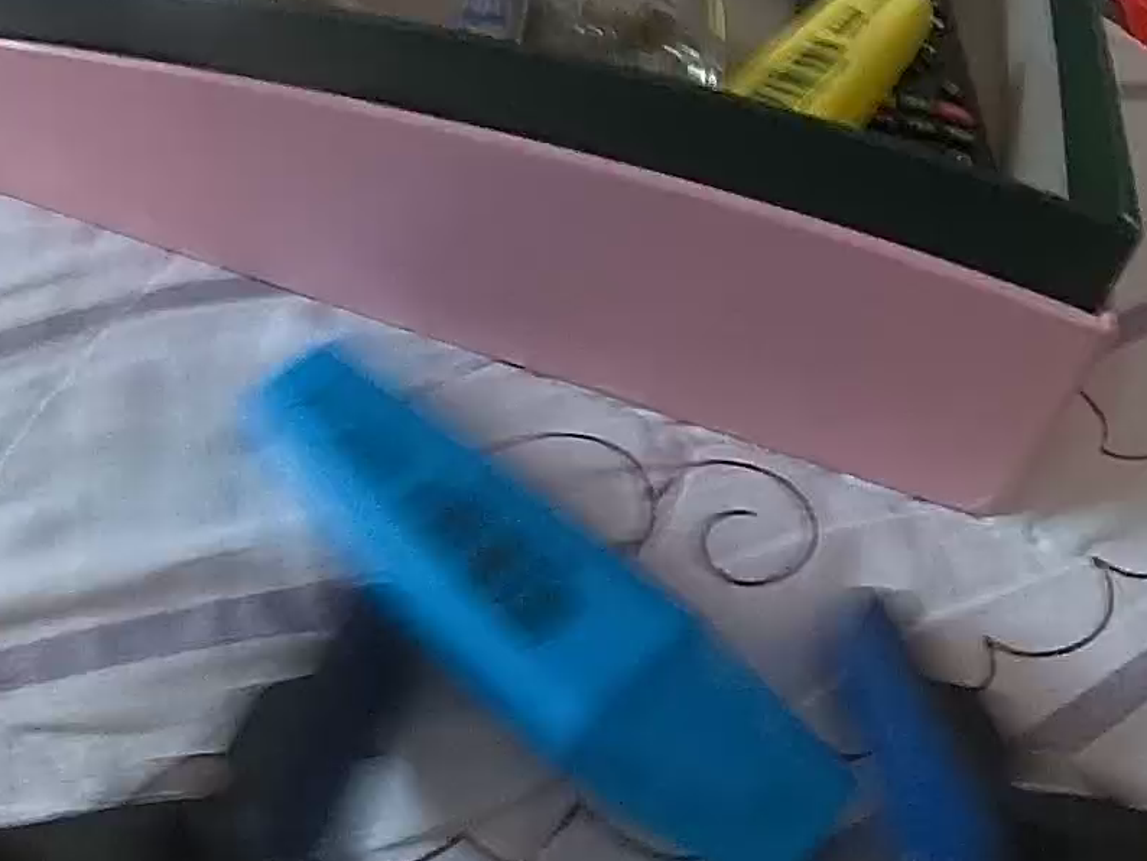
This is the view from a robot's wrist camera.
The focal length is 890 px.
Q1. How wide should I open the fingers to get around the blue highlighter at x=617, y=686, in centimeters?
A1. Looks like 2.4 cm.

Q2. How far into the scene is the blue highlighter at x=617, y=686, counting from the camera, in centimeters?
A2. Maybe 9.7 cm.

